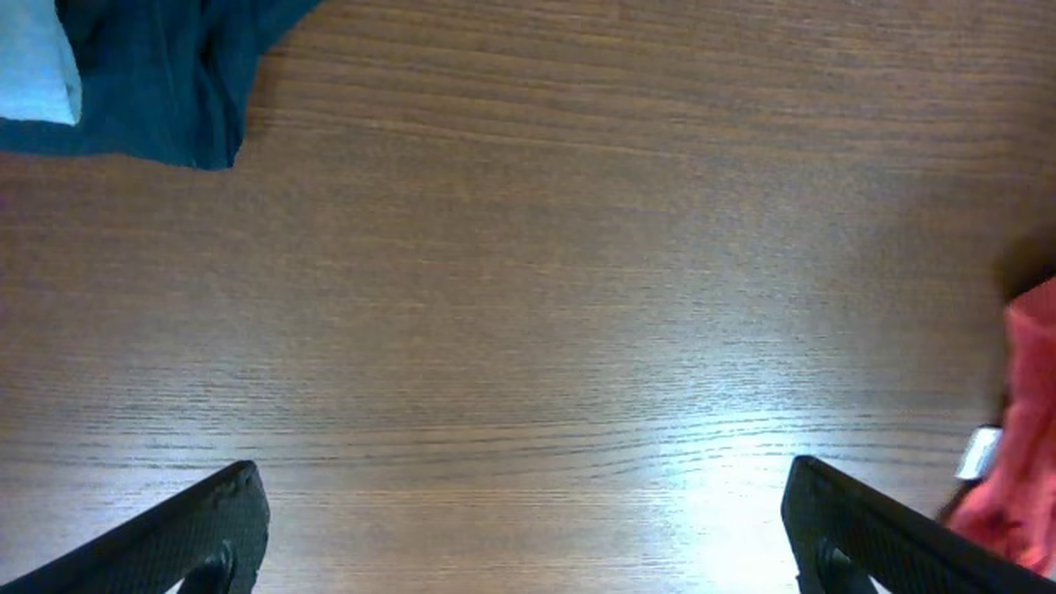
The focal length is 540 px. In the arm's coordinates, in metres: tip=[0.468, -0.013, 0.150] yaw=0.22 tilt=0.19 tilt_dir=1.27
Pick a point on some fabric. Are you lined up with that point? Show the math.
Fabric: pixel (38, 66)
Spot straight below the gripper: (495, 271)
Offset right in the image ≈ -0.125 m
Offset up in the image ≈ 0.076 m
Image right, in the arm's axes = (cos(yaw), sin(yaw)) = (cos(0.22), sin(0.22)) = (0.976, 0.218)
Image up, in the arm's axes = (-sin(yaw), cos(yaw)) = (-0.218, 0.976)
Move = offset right * image right + offset up * image up = -0.125 * (0.976, 0.218) + 0.076 * (-0.218, 0.976) = (-0.139, 0.047) m
Goal = tip + move = (0.468, -0.013) + (-0.139, 0.047) = (0.329, 0.034) m
Distance to move = sqrt((-0.139)^2 + 0.047^2) = 0.147 m
Lined up (within 0.02 m)? 0.147 >= 0.02, so no
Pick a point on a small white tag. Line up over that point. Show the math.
Small white tag: pixel (977, 461)
Spot straight below the gripper: (495, 271)
Offset right in the image ≈ 0.282 m
Offset up in the image ≈ -0.117 m
Image right, in the arm's axes = (cos(yaw), sin(yaw)) = (cos(0.22), sin(0.22)) = (0.976, 0.218)
Image up, in the arm's axes = (-sin(yaw), cos(yaw)) = (-0.218, 0.976)
Move = offset right * image right + offset up * image up = 0.282 * (0.976, 0.218) + (-0.117) * (-0.218, 0.976) = (0.301, -0.053) m
Goal = tip + move = (0.468, -0.013) + (0.301, -0.053) = (0.769, -0.066) m
Distance to move = sqrt(0.301^2 + (-0.053)^2) = 0.306 m
Already lined up (within 0.02 m)? 0.306 >= 0.02, so no
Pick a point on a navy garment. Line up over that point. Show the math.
Navy garment: pixel (167, 51)
Spot straight below the gripper: (495, 271)
Offset right in the image ≈ -0.107 m
Offset up in the image ≈ 0.085 m
Image right, in the arm's axes = (cos(yaw), sin(yaw)) = (cos(0.22), sin(0.22)) = (0.976, 0.218)
Image up, in the arm's axes = (-sin(yaw), cos(yaw)) = (-0.218, 0.976)
Move = offset right * image right + offset up * image up = -0.107 * (0.976, 0.218) + 0.085 * (-0.218, 0.976) = (-0.123, 0.060) m
Goal = tip + move = (0.468, -0.013) + (-0.123, 0.060) = (0.345, 0.047) m
Distance to move = sqrt((-0.123)^2 + 0.060^2) = 0.137 m
Already lined up (within 0.02 m)? 0.137 >= 0.02, so no
